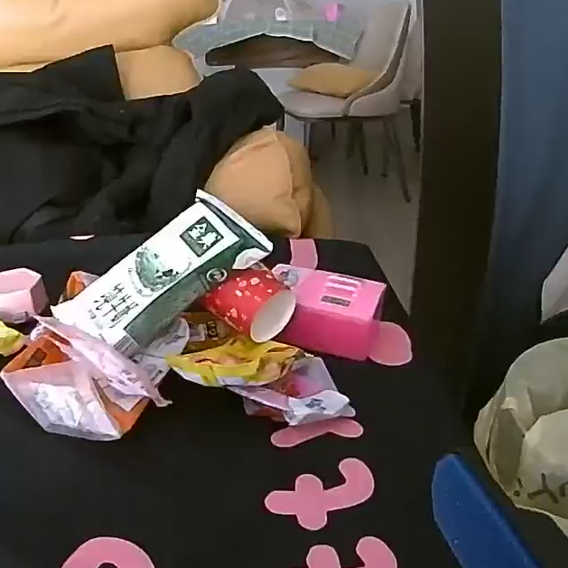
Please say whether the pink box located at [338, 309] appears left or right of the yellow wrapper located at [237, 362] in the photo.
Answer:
Right.
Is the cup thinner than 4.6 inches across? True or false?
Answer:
True.
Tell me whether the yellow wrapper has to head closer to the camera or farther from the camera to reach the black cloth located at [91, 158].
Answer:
Farther.
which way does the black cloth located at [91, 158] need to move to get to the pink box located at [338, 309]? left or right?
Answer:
Right.
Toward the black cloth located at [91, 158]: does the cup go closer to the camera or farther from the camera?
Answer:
Farther.
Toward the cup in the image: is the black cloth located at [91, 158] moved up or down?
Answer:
Down.
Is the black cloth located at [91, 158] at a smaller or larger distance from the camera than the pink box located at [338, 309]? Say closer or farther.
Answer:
Farther.
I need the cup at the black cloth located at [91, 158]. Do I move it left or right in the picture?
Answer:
Left.
